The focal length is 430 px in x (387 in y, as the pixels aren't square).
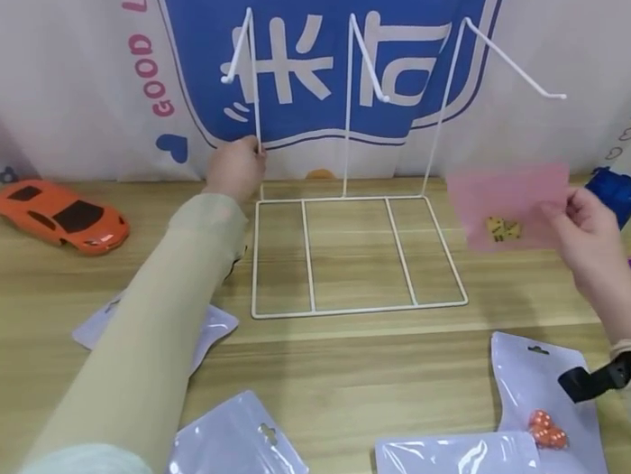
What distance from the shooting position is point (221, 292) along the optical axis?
1.745 ft

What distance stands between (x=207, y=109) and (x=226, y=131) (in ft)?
0.12

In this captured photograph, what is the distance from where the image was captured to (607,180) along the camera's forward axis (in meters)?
0.66

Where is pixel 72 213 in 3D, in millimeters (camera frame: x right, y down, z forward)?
(-299, -34, 564)

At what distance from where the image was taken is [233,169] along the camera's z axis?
49.2 cm

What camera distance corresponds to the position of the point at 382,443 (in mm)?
396

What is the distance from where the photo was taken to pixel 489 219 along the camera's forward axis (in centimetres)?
43.5

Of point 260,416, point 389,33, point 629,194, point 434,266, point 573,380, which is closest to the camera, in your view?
point 573,380

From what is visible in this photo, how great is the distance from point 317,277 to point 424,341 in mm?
151

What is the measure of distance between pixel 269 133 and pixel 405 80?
7.74 inches

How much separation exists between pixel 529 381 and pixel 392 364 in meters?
0.14

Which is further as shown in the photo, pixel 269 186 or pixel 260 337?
pixel 269 186

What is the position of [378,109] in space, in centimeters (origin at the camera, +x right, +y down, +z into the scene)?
(8.3, -18.7, 55.9)

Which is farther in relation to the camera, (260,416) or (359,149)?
(359,149)

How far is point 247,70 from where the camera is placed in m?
0.49

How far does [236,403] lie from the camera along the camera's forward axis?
0.43m

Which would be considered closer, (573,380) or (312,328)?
(573,380)

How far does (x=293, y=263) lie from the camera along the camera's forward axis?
55.4 cm

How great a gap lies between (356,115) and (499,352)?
36.4 centimetres

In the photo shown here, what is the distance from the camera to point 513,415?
0.42m

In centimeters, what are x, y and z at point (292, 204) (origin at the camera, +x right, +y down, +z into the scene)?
(-3.3, -5.3, 62.7)

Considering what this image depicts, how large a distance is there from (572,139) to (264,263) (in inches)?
18.56

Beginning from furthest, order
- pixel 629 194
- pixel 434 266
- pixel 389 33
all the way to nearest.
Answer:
pixel 629 194
pixel 434 266
pixel 389 33
